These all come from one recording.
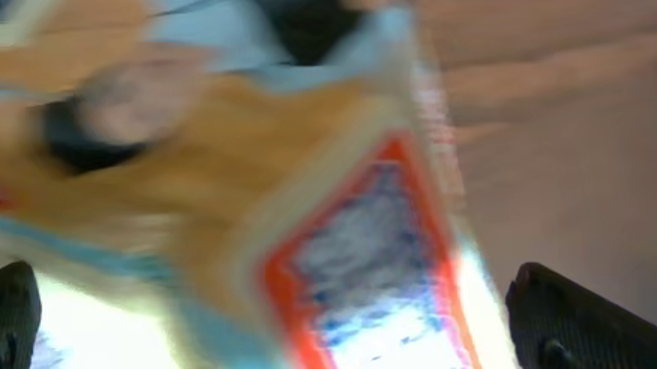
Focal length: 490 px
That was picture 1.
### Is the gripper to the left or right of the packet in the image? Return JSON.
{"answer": "right"}

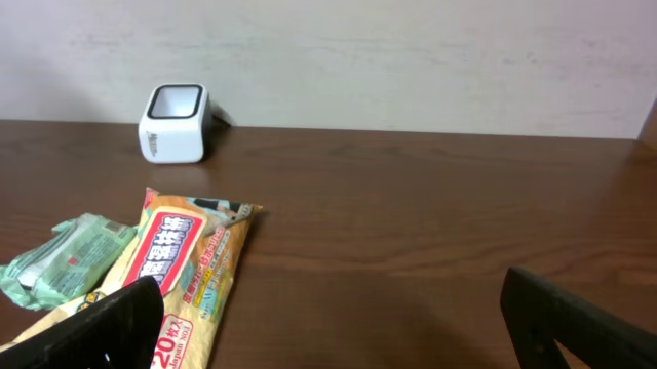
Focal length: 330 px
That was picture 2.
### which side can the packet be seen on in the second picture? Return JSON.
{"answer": "left"}

